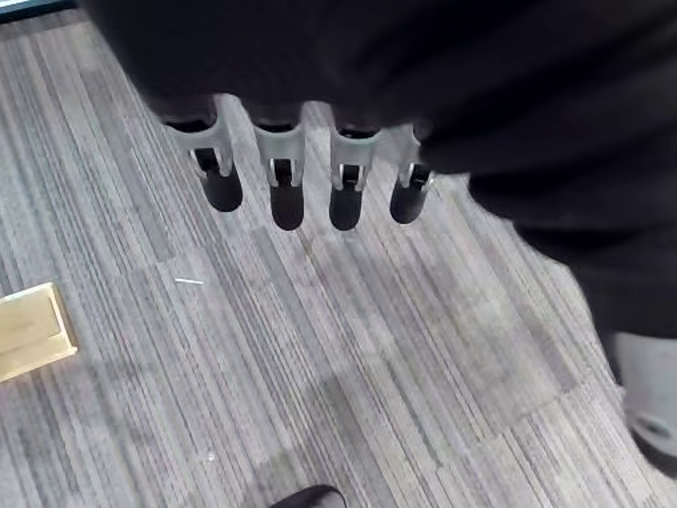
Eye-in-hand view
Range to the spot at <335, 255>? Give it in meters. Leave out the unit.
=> 0.706
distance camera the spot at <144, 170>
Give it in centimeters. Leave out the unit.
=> 72.1
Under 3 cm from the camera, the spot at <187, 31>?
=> no
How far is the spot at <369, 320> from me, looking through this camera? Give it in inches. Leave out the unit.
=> 26.6
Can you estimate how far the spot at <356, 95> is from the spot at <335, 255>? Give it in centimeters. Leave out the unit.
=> 64.0
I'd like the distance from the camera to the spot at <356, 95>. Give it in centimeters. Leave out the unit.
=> 6.6
